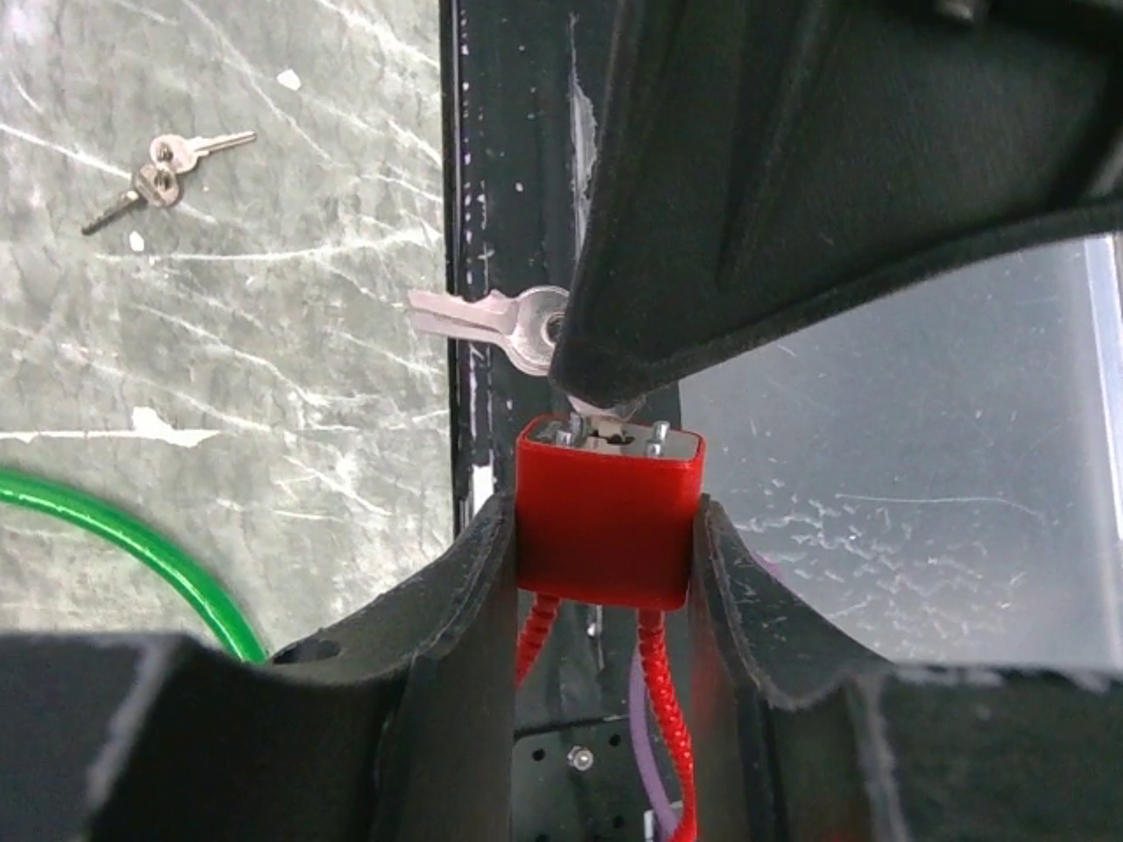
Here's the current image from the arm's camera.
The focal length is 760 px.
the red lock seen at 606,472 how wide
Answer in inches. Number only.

1.2

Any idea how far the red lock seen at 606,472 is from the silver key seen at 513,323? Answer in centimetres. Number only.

3.8

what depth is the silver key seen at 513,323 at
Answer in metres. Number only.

0.148

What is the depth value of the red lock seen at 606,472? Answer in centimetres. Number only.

13.1

